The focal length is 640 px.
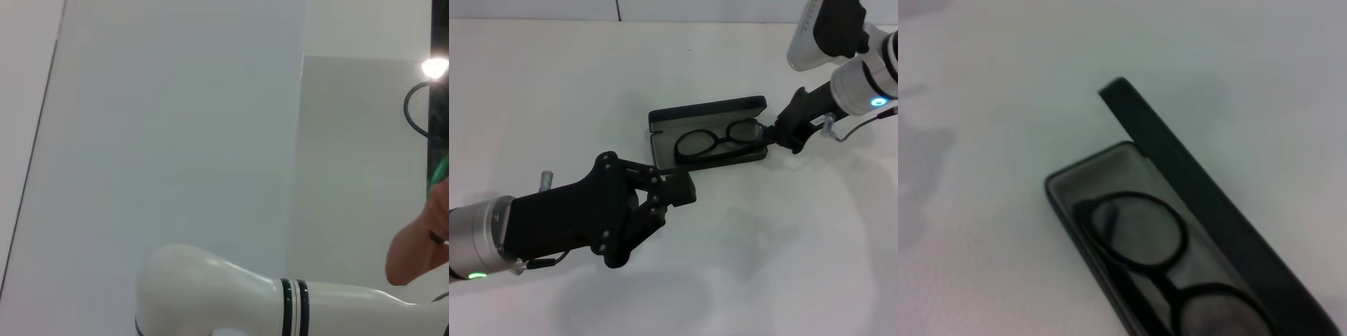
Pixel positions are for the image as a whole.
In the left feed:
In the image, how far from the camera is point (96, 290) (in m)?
0.902

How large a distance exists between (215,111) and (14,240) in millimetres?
353

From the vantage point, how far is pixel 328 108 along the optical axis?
2016 mm

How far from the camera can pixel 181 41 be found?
1.034 metres

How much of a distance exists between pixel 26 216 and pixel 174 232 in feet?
0.706

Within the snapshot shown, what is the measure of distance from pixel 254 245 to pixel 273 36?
0.349 metres

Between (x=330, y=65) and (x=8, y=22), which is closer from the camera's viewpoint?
(x=8, y=22)

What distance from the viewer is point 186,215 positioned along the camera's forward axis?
0.940 metres

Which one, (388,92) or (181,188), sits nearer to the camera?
(181,188)

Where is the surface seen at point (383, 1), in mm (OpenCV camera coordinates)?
(525, -550, 2139)

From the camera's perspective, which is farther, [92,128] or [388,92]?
[388,92]

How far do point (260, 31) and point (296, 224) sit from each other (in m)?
0.958

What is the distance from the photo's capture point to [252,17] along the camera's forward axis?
1.055 metres

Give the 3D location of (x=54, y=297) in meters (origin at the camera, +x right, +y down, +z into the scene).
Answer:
(-0.239, 0.183, 0.898)

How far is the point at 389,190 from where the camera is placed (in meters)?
1.923

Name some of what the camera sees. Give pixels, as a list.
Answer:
- person [446, 211]

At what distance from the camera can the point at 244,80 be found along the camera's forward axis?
1.015 metres

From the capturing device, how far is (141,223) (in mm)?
935
